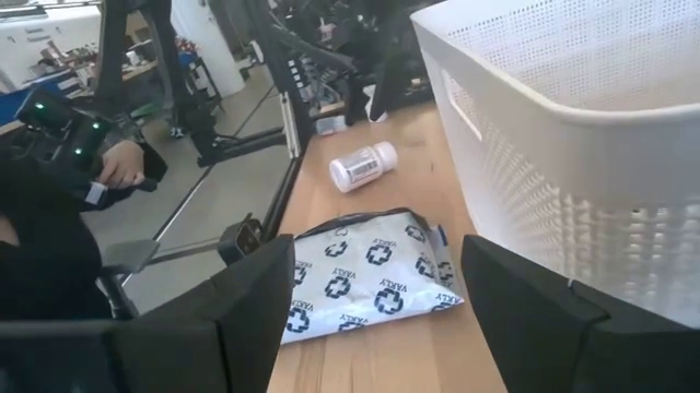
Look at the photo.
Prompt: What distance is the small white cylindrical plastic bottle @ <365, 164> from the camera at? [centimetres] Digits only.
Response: 51.9

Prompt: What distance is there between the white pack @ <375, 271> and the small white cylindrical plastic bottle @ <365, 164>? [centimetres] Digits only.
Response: 23.5

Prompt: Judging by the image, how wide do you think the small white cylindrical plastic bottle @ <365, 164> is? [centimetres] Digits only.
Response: 4.8

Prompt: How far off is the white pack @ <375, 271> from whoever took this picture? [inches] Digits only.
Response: 12.3

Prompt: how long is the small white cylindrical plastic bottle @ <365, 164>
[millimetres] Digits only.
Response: 103

